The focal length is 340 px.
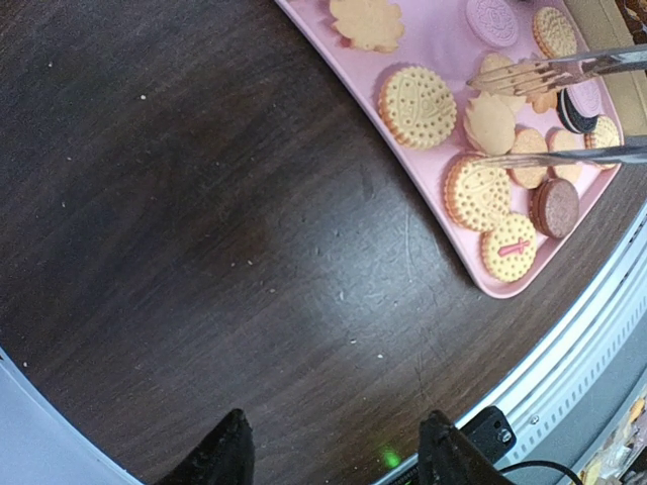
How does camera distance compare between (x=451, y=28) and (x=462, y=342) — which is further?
(x=462, y=342)

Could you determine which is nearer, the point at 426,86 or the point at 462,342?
the point at 426,86

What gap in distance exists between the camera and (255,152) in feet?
0.563

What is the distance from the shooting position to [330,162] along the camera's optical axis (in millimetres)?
182

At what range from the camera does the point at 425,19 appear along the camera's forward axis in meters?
0.175

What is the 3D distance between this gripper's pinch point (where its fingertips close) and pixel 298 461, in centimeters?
15.6

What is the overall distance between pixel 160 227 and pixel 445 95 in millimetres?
176

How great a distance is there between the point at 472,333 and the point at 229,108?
21.5 cm

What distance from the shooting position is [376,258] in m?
0.198

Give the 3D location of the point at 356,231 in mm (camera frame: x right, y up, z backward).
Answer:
(14, 12, -192)

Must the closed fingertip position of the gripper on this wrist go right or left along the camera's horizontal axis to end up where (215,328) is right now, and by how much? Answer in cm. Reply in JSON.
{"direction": "left", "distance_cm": 6.7}

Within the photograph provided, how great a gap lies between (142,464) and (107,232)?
165 millimetres

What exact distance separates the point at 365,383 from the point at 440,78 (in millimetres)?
196

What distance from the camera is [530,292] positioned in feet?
0.771

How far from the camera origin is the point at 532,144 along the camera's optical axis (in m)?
0.201

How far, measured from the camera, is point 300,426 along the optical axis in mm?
207

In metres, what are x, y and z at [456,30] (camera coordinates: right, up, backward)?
(0.081, 0.146, -0.181)

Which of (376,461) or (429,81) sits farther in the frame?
(376,461)

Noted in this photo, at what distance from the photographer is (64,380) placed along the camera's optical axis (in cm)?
16.3

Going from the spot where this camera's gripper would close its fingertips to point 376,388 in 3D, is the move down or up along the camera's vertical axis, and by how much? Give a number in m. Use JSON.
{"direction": "down", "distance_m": 0.038}

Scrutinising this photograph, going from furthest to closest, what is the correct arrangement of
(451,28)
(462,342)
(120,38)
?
(462,342), (451,28), (120,38)

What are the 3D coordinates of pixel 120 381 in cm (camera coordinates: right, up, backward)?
(-13.1, -8.0, -17.3)

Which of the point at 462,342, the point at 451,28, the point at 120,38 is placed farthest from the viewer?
the point at 462,342

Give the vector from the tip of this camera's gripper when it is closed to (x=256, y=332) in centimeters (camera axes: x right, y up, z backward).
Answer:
(-4.5, 0.7, -9.6)

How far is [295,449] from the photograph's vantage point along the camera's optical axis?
0.210 meters

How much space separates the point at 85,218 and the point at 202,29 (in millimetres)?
123

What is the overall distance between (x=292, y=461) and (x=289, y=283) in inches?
5.27
